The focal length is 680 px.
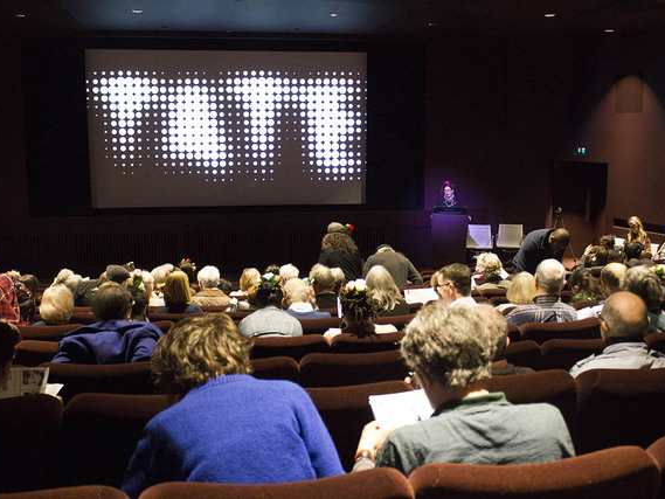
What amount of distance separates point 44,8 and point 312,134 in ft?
14.5

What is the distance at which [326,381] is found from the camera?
9.77ft

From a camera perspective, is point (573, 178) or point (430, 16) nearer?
point (430, 16)

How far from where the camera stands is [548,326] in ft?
12.0

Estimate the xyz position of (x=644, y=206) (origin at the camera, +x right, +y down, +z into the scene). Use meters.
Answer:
(4.65, -0.64, 10.07)

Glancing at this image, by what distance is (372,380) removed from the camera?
3.04 meters

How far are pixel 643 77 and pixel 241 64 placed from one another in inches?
241

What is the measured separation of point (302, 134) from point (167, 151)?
2.17m

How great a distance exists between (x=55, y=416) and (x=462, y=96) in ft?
33.5

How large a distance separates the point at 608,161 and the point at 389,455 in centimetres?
1024

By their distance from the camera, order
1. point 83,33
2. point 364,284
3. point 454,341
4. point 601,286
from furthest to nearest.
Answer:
point 83,33 > point 601,286 > point 364,284 > point 454,341

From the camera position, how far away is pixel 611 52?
10529mm

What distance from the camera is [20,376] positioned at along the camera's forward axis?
8.21 feet

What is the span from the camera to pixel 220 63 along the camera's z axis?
10.7 m

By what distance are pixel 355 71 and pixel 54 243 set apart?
5.51 meters

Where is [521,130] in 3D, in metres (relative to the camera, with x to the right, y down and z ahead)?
(3.25, -2.05, 11.60)

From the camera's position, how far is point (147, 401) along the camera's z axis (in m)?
2.21

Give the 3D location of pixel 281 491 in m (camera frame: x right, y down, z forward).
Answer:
(-0.10, 0.48, 1.36)

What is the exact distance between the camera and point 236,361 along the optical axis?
1.88 metres

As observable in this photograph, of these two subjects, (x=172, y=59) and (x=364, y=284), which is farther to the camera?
(x=172, y=59)

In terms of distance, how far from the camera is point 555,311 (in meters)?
4.07

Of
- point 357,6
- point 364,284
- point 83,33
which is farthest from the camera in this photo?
point 83,33

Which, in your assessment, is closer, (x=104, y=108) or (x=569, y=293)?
(x=569, y=293)
